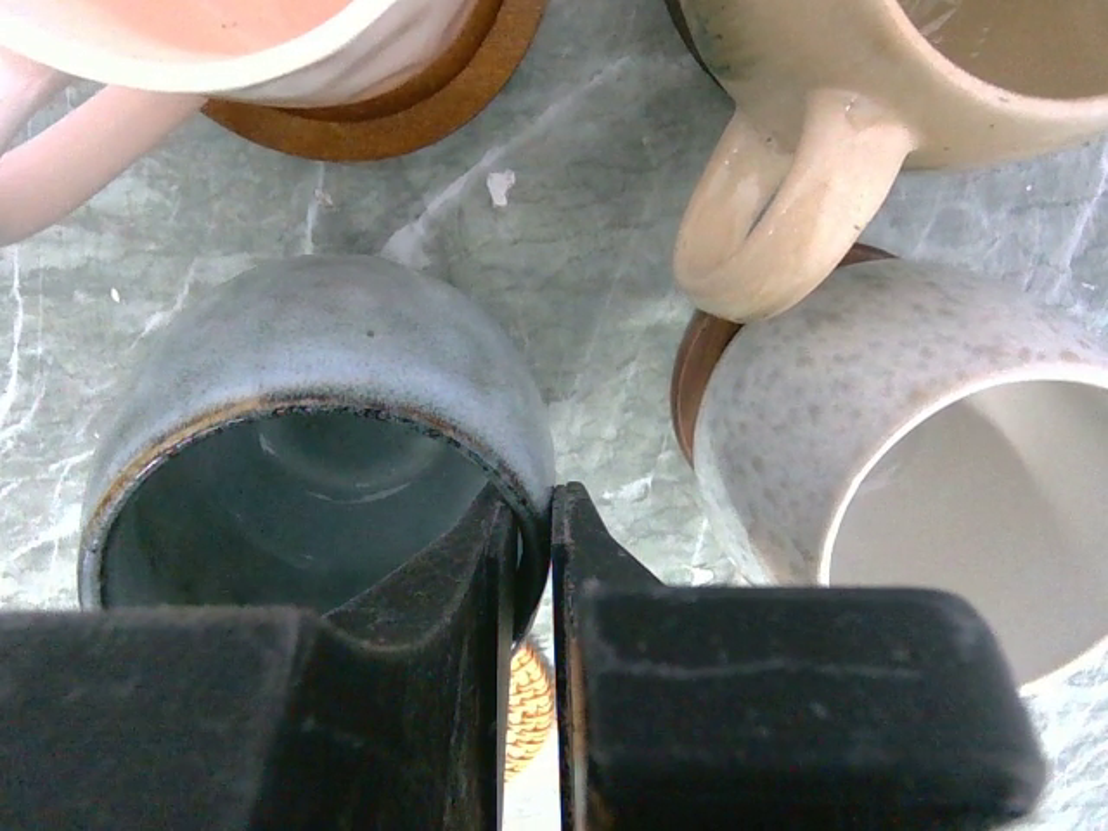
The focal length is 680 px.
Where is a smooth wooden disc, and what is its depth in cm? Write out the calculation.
Position in the image: (412, 116)
Edge pixels: (260, 144), (529, 46)
Size in the image = sqrt((529 - 260)^2 + (144 - 46)^2) = 286 px
Physical size ≈ 7.3 cm
Distance = focal length * physical size / size in the image = 680 * 7.3 / 286 = 17.4 cm
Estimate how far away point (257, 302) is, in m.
0.12
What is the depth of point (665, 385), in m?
0.21
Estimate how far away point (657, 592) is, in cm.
3.5
